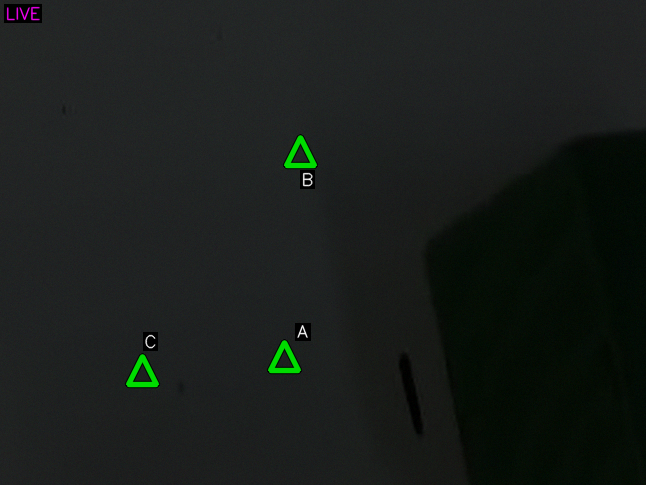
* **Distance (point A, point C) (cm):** 2.3
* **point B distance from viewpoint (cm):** 23.2
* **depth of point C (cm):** 21.3
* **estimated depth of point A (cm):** 22.1
